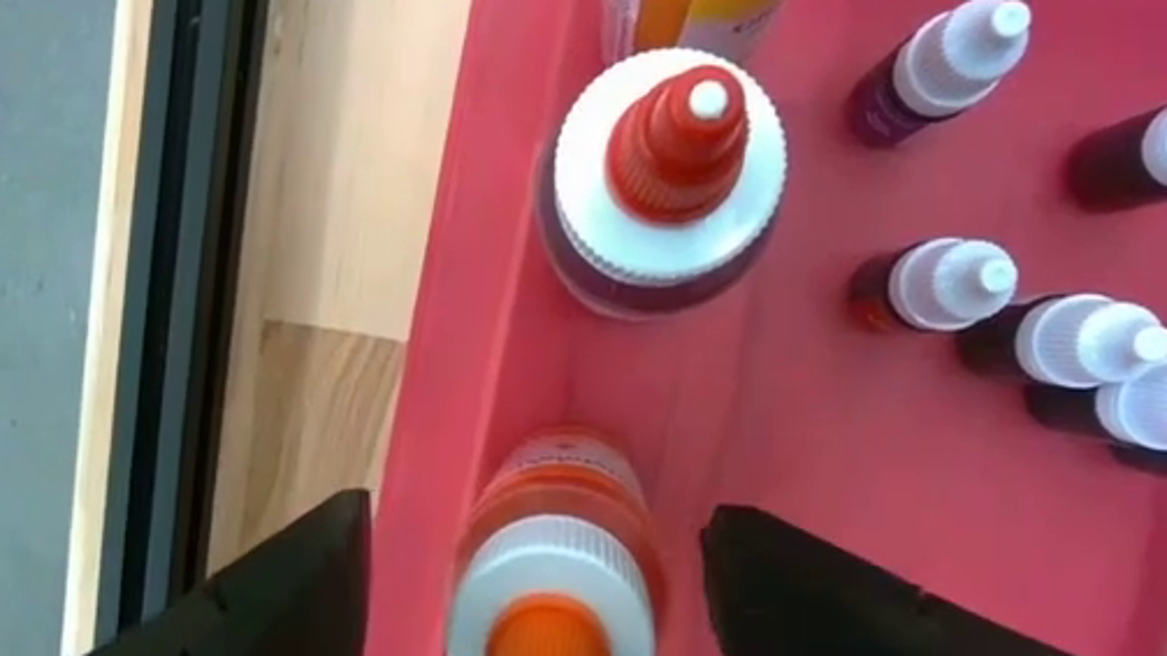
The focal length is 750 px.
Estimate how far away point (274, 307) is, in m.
0.198
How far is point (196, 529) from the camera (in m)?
0.201
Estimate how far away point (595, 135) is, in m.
0.088
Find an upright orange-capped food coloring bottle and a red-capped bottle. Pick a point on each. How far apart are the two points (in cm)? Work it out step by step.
Upright orange-capped food coloring bottle: at (546, 610), depth: about 9.0 cm
Red-capped bottle: at (671, 170), depth: about 7.5 cm
Gap across the image: about 5.0 cm
Depth gap = 9.0 - 7.5 = 1.5 cm
Straight-line distance = sqrt(gap across the image^2 + depth gap^2) = sqrt(5.0^2 + 1.5^2) = 5.2 cm
